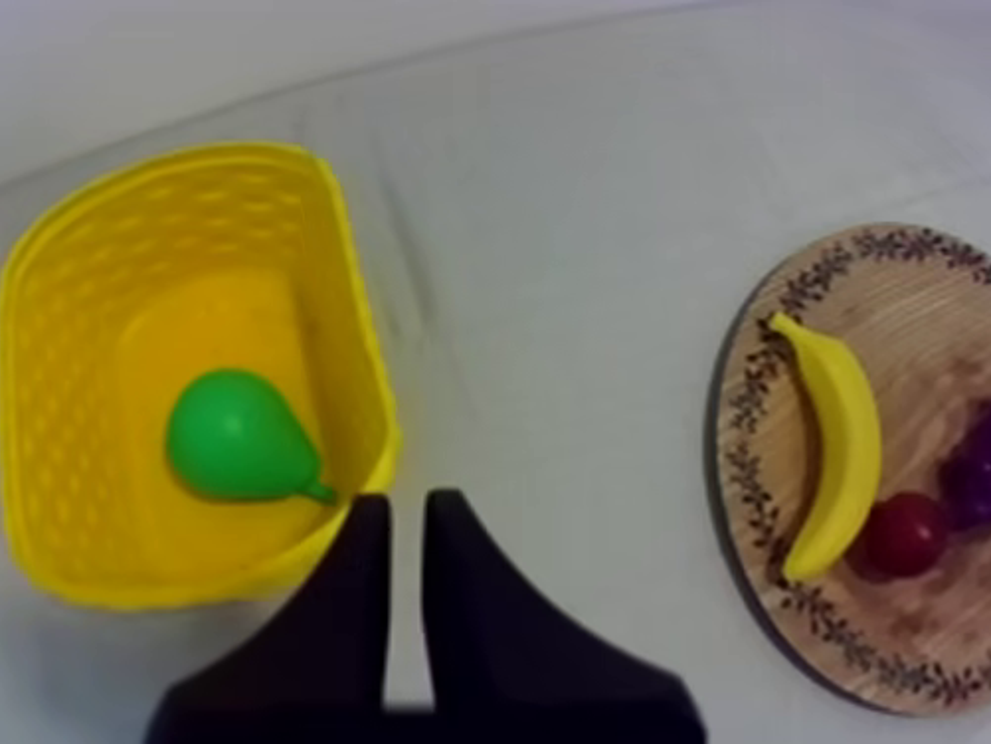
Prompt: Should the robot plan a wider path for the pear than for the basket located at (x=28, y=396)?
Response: no

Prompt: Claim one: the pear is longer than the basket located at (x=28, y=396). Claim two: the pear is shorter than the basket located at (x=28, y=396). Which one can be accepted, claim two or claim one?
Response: claim two

